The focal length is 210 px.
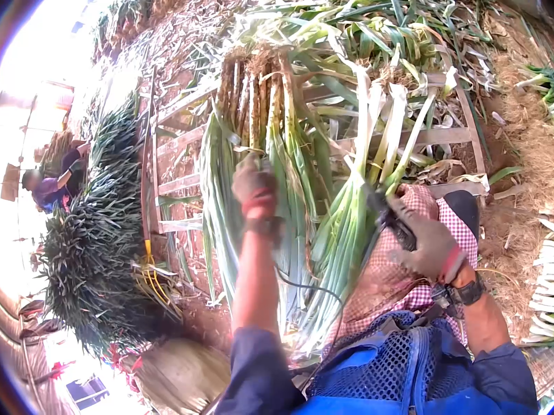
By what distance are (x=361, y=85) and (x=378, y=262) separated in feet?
1.43

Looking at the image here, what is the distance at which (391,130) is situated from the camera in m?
0.44

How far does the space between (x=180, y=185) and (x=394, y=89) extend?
76.1cm

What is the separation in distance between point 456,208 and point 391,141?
223 millimetres

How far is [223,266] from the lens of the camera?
0.55 metres

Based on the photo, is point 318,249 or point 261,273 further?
point 318,249

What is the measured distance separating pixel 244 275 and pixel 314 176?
0.32 metres

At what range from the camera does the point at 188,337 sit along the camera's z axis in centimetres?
108.9

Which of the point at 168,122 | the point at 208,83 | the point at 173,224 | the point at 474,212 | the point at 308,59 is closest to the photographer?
the point at 474,212

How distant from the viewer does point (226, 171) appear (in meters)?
0.55

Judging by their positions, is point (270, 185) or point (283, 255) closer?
point (270, 185)

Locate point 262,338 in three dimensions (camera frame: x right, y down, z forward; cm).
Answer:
(-2.4, 18.2, 25.5)

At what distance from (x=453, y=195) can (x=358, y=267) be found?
27.5 cm

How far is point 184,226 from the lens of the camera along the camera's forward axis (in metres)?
0.70

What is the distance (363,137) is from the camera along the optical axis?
0.44 metres

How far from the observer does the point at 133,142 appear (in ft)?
3.94

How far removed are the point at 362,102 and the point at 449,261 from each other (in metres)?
0.41

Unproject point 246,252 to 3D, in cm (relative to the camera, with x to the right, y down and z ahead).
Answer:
(-5.3, 7.7, 35.6)

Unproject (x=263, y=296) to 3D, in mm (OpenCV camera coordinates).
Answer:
(-24, 140, 313)

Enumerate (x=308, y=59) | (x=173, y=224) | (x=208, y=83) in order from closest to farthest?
1. (x=308, y=59)
2. (x=173, y=224)
3. (x=208, y=83)

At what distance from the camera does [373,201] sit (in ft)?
1.04

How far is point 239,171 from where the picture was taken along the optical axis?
422 mm

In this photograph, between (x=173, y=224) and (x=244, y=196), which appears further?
(x=173, y=224)
